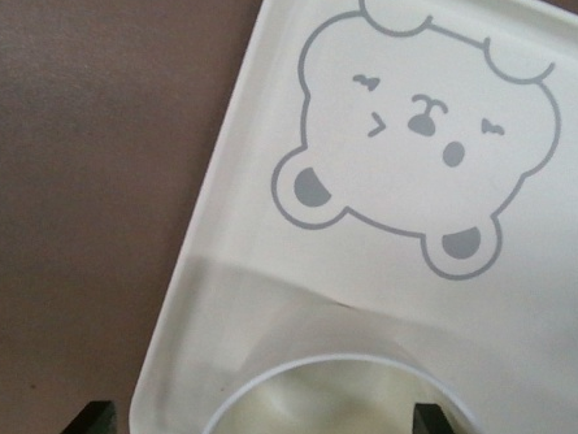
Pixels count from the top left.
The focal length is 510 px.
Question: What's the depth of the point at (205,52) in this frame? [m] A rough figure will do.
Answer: 0.19m

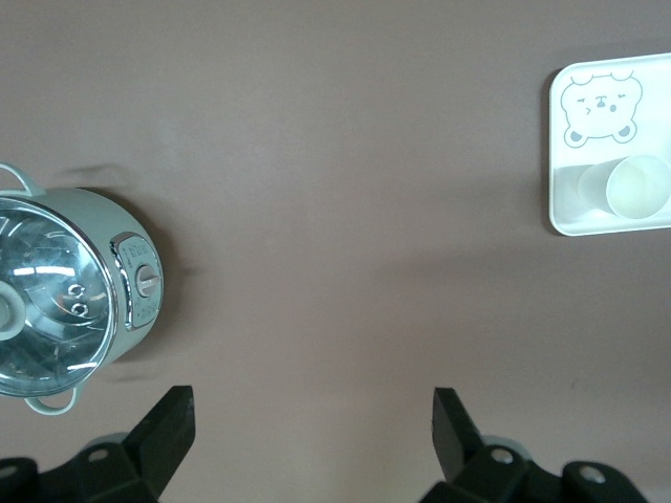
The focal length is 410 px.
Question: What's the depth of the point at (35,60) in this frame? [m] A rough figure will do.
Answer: 0.54m

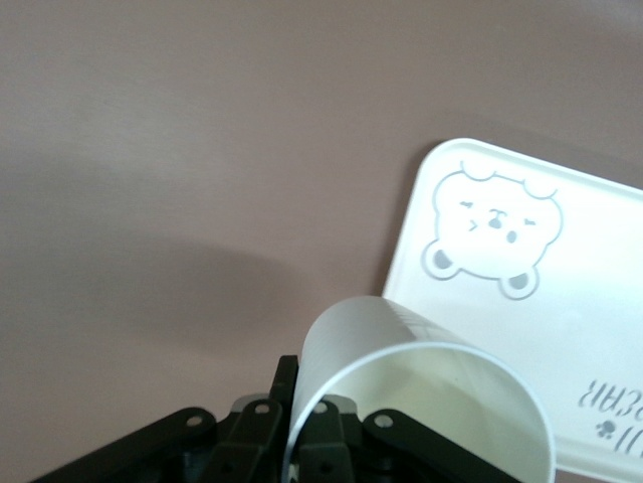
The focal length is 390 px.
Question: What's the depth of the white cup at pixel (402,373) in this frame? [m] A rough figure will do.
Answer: 0.19m

